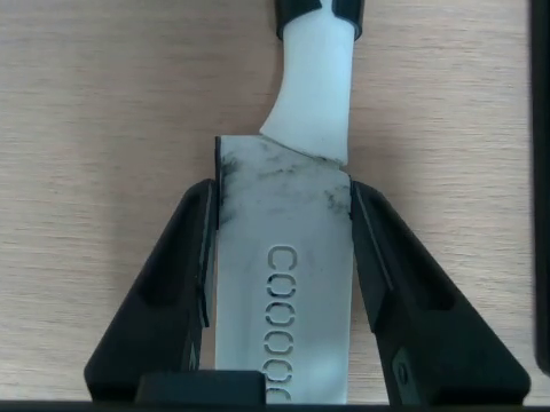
[request] Is the surface at x=37, y=258 nearer than 200 mm to the camera or not?
[reply] Yes
[request] How much is the distance from the surface at x=31, y=93 to the surface at x=516, y=105?
[reply] About 190 mm
[request] Is the surface at x=307, y=306 more remote from the camera than the surface at x=42, y=211?
[reply] No
[request] How far does the camera sit from the surface at x=52, y=176?
[reply] About 141 mm
[request] Say how far the surface at x=37, y=258 is from the surface at x=83, y=282.
[reply] About 20 mm
[request] camera to the surface at x=516, y=105 distance pls
[reply] About 153 mm
